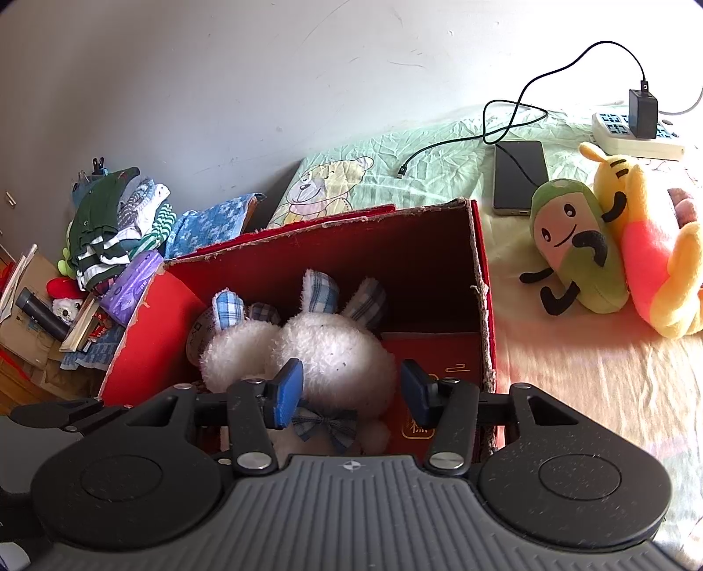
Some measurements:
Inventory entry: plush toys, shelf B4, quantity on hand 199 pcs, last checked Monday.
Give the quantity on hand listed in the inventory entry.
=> 199 pcs
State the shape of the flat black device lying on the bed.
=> rectangular with rounded corners
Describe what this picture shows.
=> A black gripper reaches toward an open red box holding fluffy white stuffed toys, beside a bed with more plush toys and a black device with a cable.
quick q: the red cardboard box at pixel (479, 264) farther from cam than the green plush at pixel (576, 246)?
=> no
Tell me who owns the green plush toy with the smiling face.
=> The photo can't show who owns the green plush toy.
